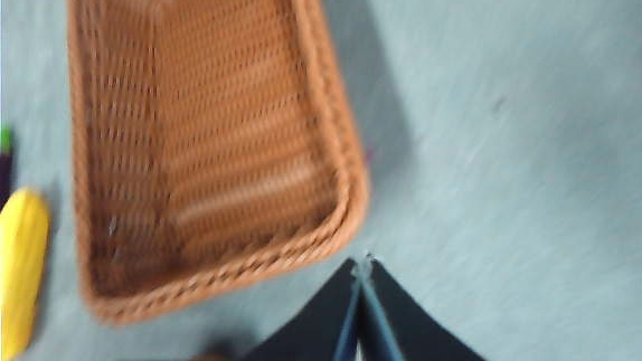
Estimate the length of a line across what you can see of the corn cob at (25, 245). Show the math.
True span ≈ 12.5 cm
Edge pixels: (25, 187), (25, 350)
Span in the image = 350 - 187 = 163 px
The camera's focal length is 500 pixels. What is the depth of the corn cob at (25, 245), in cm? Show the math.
Distance from the camera = focal length * true span / span in the image = 500 * 12.5 / 163 = 38.3 cm
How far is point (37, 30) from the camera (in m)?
0.49
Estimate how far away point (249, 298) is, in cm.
33.3
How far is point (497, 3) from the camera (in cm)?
32.9
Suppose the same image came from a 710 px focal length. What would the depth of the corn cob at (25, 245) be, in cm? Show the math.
Distance from the camera = focal length * true span / span in the image = 710 * 12.5 / 163 = 54.4 cm
